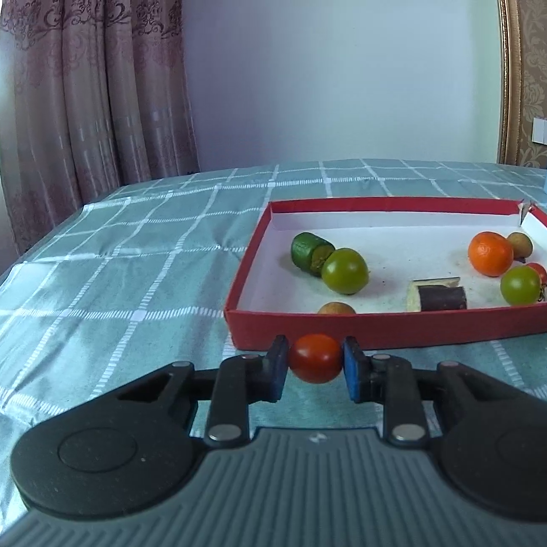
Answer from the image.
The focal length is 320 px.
What width must the gripper clear to close on the green tomato at column 346, row 270? Give it in cm. Roughly is fine. Answer in a sentence.
Side to side, the width of the green tomato at column 346, row 270 is about 3 cm.
dist the green tomato at column 346, row 270 to the red-rimmed white tray at column 406, row 240? Give it in cm. Roughly is fine. Answer in a sentence.
From the green tomato at column 346, row 270 to the red-rimmed white tray at column 406, row 240 it is 12 cm.
Can you see whether the green tomato at column 346, row 270 or the red tomato at column 315, row 356 is farther from the camera? Answer in a sentence.
Of the pair the green tomato at column 346, row 270 and the red tomato at column 315, row 356, the one farther out is the green tomato.
